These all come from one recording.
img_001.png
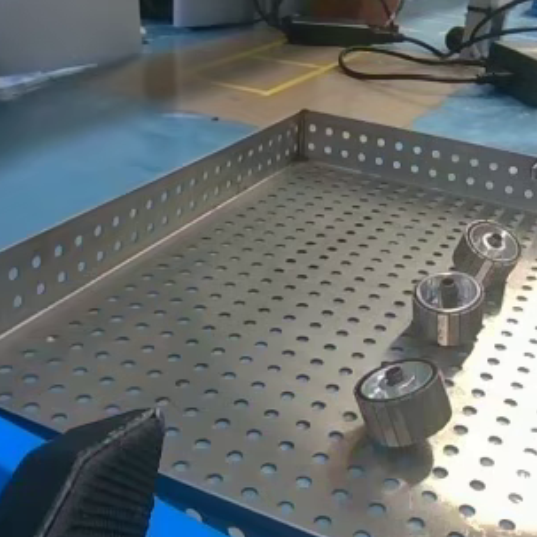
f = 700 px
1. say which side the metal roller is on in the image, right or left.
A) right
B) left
A)
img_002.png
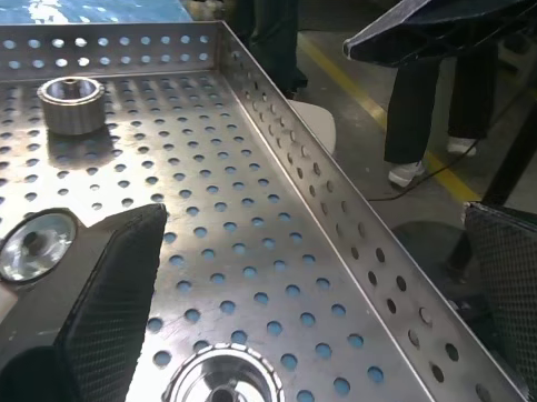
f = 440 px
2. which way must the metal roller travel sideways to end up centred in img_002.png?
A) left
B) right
B)
